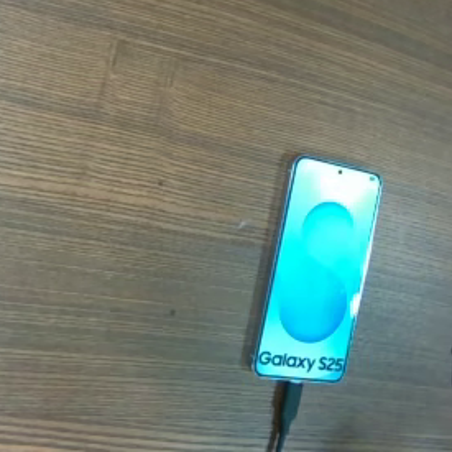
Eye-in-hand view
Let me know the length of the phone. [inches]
5.7
